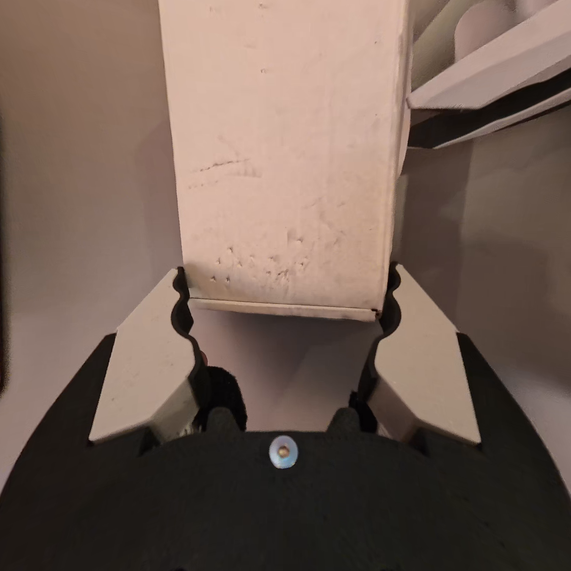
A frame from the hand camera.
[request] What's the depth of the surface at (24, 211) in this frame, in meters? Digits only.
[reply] 0.158
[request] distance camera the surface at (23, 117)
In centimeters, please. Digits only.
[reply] 15.1
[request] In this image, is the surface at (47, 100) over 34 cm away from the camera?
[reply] no
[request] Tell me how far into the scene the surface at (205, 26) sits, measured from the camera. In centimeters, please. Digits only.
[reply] 10.2
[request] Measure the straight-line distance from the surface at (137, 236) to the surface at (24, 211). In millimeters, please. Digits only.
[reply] 69
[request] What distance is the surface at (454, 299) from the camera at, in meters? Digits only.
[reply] 0.215
